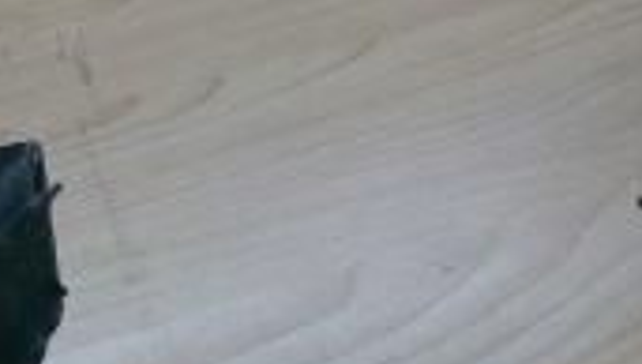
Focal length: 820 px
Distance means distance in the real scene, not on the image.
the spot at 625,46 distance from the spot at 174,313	8.6 inches
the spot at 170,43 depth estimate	12.9 inches
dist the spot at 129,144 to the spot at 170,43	2.2 inches
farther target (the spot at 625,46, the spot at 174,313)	the spot at 625,46
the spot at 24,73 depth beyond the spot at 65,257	1.9 inches
